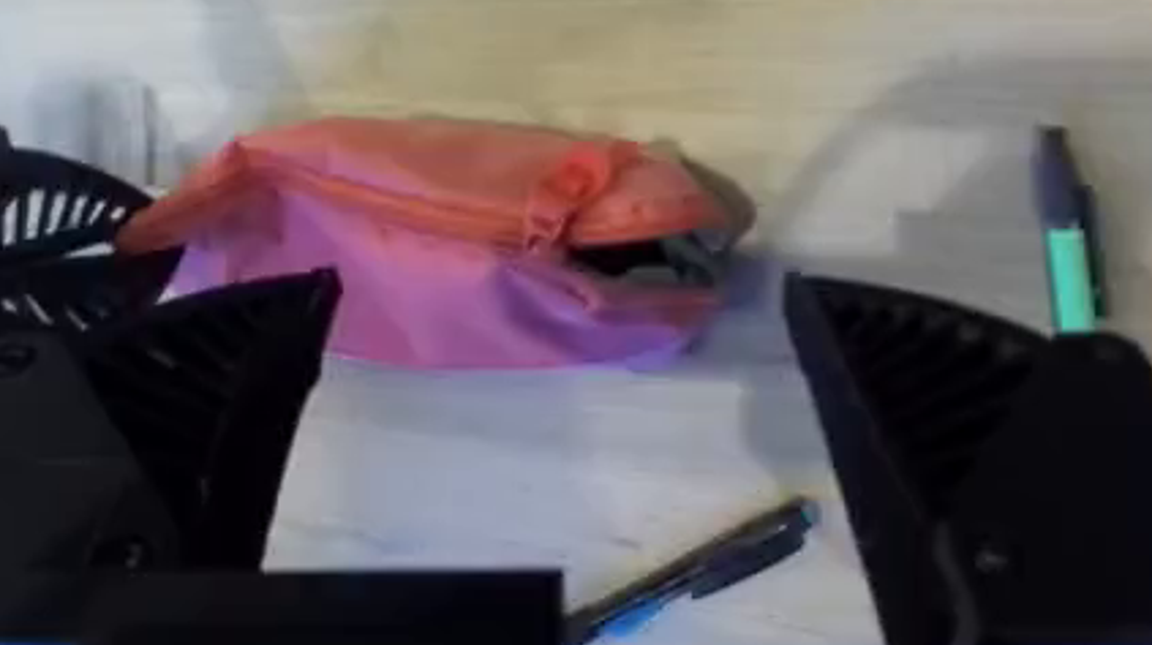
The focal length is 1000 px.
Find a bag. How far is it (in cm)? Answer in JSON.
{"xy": [524, 243], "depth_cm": 29.8}
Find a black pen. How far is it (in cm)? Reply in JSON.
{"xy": [766, 540], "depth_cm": 35.4}
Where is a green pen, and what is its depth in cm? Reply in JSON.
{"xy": [1063, 191], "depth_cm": 32.2}
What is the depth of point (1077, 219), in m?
0.32
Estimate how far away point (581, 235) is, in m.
0.30
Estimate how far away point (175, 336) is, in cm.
15.4
